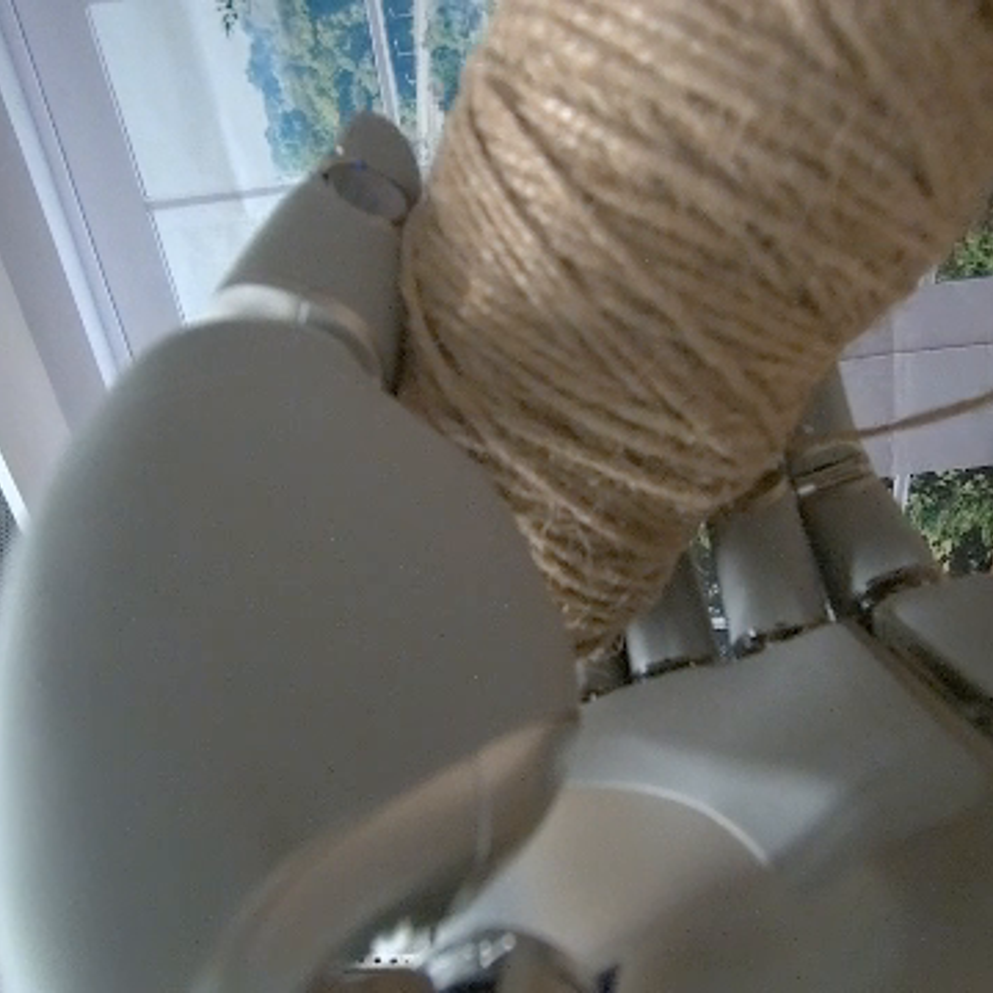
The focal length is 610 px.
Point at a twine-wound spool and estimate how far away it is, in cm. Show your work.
Position in the image: (690, 263)
Edges: (477, 49), (842, 347)
Apparent size = √((842 - 477)² + (347 - 49)²) = 471 px
Physical size ≈ 5.6 cm
Distance from the camera = focal length · physical size / apparent size = 610 · 5.6 / 471 = 7.3 cm
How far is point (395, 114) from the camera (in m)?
0.445
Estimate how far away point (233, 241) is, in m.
0.479
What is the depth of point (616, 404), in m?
0.077
